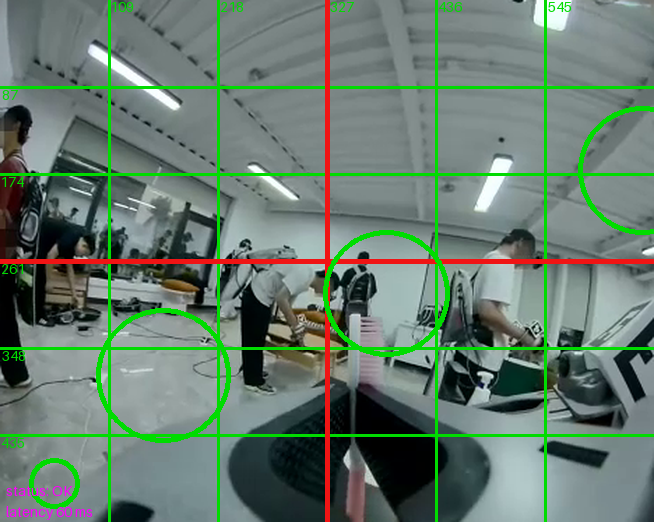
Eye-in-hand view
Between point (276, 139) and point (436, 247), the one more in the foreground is point (276, 139).
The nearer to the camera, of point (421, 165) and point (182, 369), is point (182, 369).
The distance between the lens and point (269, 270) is 1.66 m.
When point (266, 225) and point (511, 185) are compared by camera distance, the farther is point (266, 225).
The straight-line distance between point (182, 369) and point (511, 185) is 4.28 m.
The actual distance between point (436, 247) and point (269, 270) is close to 3.28 m.
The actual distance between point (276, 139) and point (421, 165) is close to 1.92 m.
